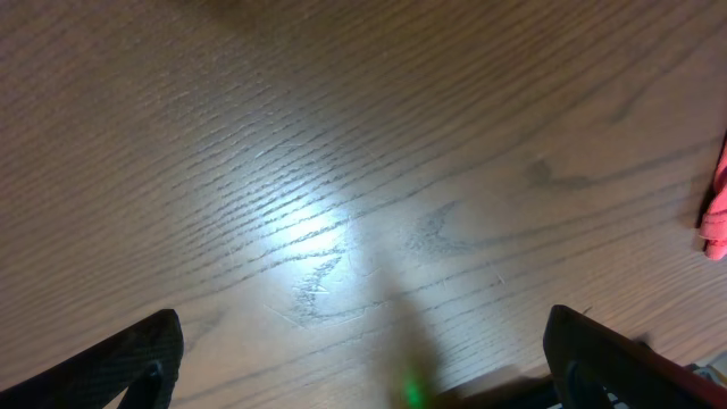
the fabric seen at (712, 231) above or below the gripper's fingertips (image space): Above
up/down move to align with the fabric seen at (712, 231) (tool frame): Down 4.8 centimeters
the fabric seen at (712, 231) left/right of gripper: Right
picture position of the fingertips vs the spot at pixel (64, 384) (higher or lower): Higher
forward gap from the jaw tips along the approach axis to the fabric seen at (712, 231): 14.5 centimeters
